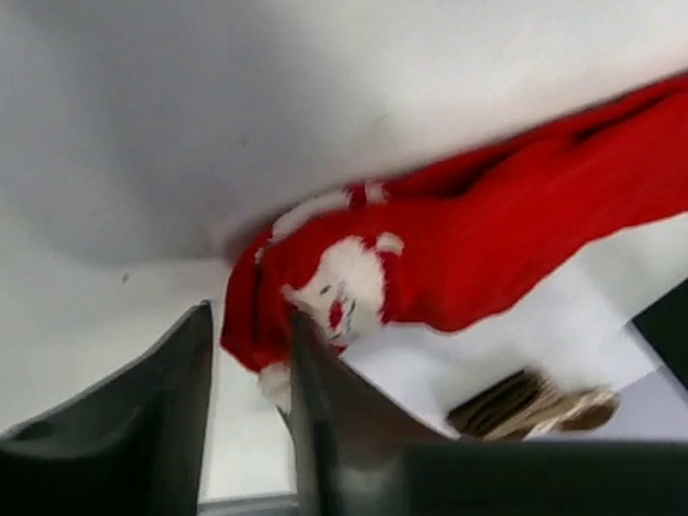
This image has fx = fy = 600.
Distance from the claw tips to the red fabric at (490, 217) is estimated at 2.8 inches.
